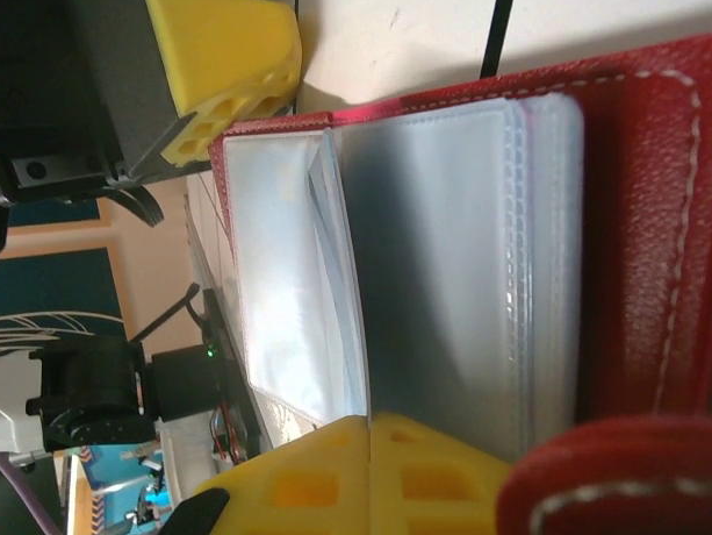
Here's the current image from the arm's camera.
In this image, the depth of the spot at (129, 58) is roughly 13.3 cm.
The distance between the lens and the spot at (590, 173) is 5.8 cm.
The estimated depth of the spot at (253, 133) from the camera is 14.4 cm.
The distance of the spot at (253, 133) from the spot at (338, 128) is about 4.8 cm.
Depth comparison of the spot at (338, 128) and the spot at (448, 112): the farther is the spot at (338, 128).
